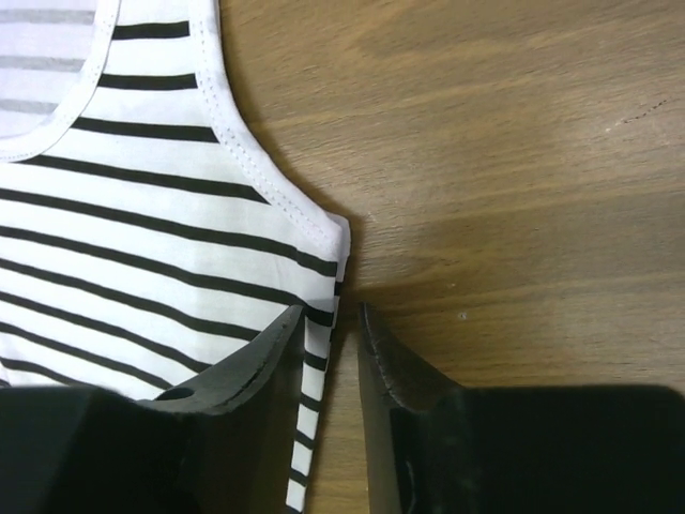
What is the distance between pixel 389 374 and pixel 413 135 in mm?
81

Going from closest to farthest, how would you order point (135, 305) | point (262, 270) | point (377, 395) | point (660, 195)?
point (377, 395)
point (660, 195)
point (262, 270)
point (135, 305)

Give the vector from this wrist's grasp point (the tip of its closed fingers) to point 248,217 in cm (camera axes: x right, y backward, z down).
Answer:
(-3.0, -0.7, -3.5)

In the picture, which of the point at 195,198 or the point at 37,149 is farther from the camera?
the point at 37,149

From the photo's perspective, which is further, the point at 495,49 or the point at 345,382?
the point at 345,382

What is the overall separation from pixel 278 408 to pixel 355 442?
81 mm

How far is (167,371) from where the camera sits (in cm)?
18.8

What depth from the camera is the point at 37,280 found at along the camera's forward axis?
0.676 ft

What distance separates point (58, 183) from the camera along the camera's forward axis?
0.622ft

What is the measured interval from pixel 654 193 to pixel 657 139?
0.047 ft

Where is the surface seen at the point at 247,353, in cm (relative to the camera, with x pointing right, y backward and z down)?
(-2.2, -9.8, 2.2)

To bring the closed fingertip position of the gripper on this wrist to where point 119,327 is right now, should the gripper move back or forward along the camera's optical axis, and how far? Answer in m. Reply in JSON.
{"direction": "forward", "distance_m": 0.043}

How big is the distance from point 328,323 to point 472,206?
0.212 ft

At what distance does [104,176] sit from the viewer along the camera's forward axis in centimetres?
17.9

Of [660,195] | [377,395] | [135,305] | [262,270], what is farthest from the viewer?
[135,305]

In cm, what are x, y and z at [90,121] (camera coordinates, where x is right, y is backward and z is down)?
(-10.7, -17.6, -5.8)

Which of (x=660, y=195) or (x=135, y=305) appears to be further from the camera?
(x=135, y=305)

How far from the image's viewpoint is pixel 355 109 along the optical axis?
13.9cm

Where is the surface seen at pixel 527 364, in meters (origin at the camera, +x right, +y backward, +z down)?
(0.059, -0.137, 0.034)

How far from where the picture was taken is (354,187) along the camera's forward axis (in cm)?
14.5

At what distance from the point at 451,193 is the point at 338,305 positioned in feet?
0.185

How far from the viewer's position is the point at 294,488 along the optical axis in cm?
17.6

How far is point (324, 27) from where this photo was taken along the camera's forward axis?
137 mm

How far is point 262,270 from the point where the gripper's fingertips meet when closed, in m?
0.032

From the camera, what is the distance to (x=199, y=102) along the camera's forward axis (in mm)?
154

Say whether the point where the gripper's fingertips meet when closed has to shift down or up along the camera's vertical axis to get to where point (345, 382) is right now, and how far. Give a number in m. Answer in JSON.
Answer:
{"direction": "down", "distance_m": 0.028}

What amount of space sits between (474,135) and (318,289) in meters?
0.073
